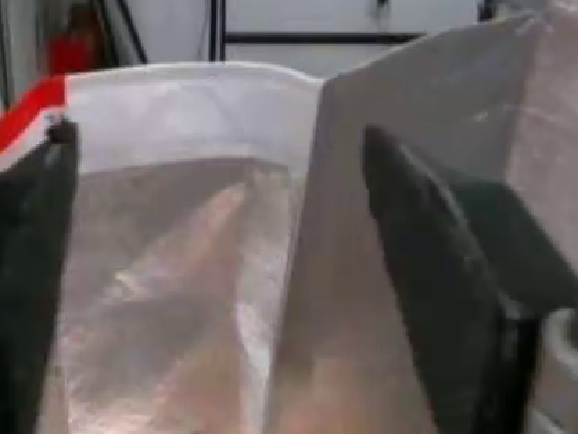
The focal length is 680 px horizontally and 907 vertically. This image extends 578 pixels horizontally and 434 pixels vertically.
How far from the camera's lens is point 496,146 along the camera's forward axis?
11.98 inches

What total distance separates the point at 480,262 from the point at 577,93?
21.8 centimetres

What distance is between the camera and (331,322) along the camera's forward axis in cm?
29.5

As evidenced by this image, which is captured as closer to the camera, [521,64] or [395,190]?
[395,190]

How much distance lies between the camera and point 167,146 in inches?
9.67

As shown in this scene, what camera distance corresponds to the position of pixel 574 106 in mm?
294

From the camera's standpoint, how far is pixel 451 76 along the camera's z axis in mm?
271

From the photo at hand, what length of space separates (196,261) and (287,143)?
0.175 feet

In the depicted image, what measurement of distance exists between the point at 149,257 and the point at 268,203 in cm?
5.1

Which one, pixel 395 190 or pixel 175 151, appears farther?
pixel 175 151

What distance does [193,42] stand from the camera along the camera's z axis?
289.3 centimetres

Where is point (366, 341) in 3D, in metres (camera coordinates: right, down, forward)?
(0.031, 0.039, 0.300)

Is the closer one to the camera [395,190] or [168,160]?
[395,190]

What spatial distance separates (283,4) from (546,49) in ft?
8.957

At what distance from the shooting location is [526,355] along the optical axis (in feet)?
0.303

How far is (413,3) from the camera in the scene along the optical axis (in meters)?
3.050

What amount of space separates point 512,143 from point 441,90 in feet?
0.182

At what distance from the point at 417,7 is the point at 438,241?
3.077 metres

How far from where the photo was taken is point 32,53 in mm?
2124

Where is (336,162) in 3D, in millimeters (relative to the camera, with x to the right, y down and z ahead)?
(16, -16, 259)

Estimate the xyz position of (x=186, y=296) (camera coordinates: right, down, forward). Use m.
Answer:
(-0.044, 0.025, 0.286)
